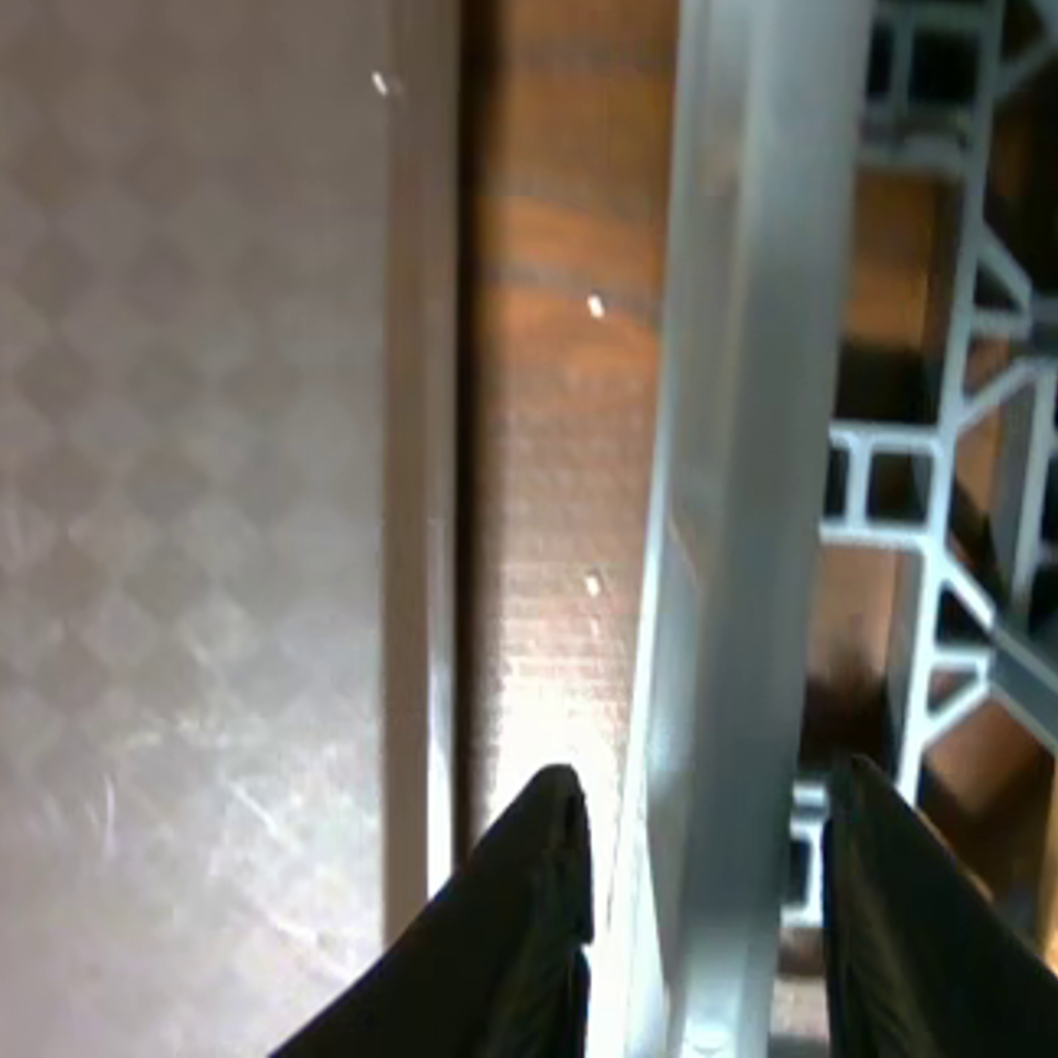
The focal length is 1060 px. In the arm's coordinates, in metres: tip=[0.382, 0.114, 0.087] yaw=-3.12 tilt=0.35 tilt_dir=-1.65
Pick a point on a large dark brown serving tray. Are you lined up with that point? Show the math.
Large dark brown serving tray: pixel (40, 537)
Where the gripper would land: (683, 854)
Gap right in the image ≈ -0.111 m
Gap up in the image ≈ 0.014 m
Image right, in the arm's axes = (cos(yaw), sin(yaw)) = (cos(-3.12), sin(-3.12)) = (-1.000, -0.022)
Image up, in the arm's axes = (-sin(yaw), cos(yaw)) = (0.022, -1.000)
Move = gap right · image right + gap up · image up = -0.111 · (-1.000, -0.022) + 0.014 · (0.022, -1.000) = (0.111, -0.012) m
Goal = tip + move = (0.382, 0.114) + (0.111, -0.012) = (0.493, 0.102) m
Length of the move = √(0.111² + (-0.012)²) = 0.112 m
Lined up (within 0.02 m)? 0.112 ≥ 0.02, so no
